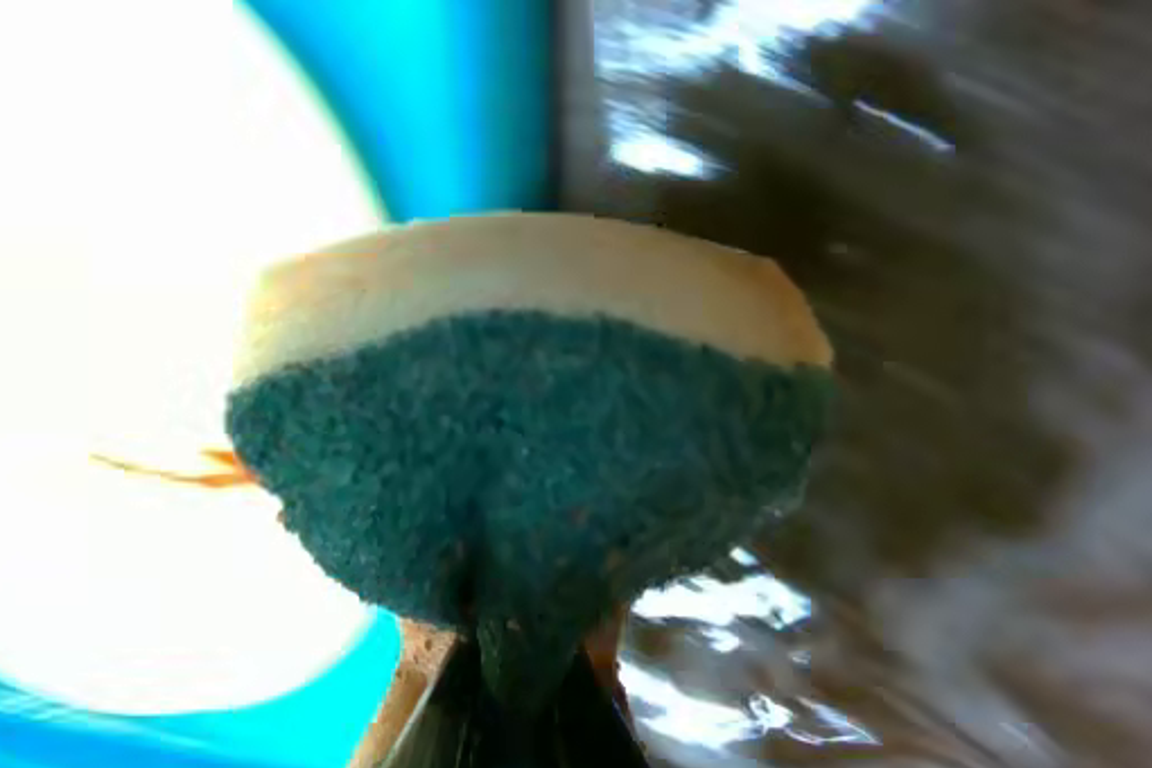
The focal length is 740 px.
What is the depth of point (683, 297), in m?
0.077
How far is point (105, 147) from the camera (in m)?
0.161
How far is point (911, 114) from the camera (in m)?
0.113
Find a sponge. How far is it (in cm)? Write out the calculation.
Position in the image: (522, 452)
Edge pixels: (396, 228), (680, 577)
Span in the image = sqrt((680 - 396)^2 + (577 - 228)^2) = 450 px
True span: about 4.9 cm
Distance = focal length * true span / span in the image = 740 * 4.9 / 450 = 8.1 cm
